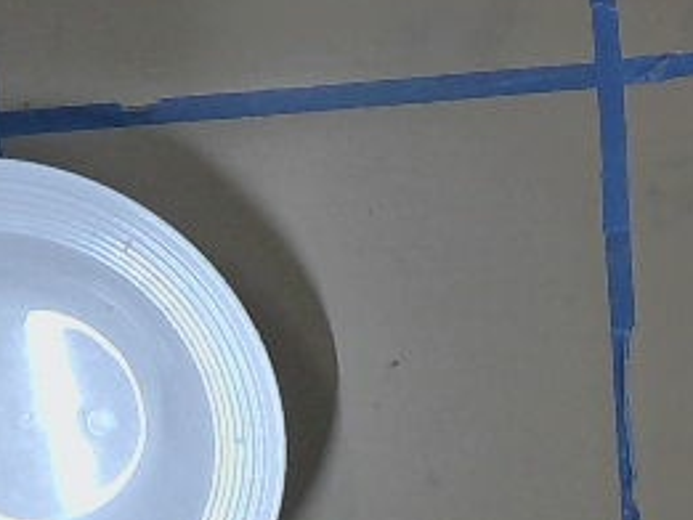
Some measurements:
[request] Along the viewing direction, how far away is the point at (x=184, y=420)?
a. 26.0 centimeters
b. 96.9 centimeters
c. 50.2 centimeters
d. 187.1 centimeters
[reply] c. 50.2 centimeters
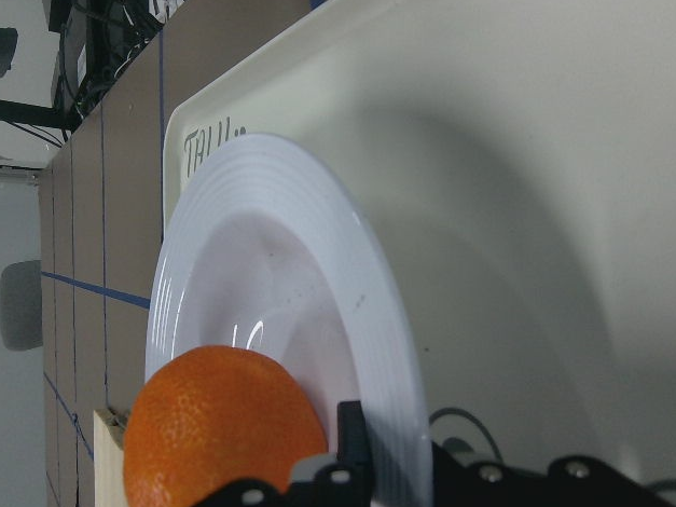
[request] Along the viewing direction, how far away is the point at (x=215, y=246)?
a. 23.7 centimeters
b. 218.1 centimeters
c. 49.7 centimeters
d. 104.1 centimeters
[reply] a. 23.7 centimeters
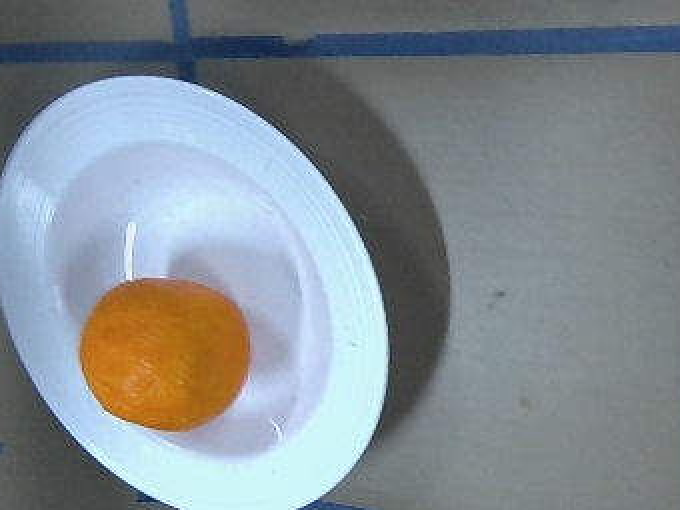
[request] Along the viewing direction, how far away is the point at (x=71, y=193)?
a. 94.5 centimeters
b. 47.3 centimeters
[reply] b. 47.3 centimeters
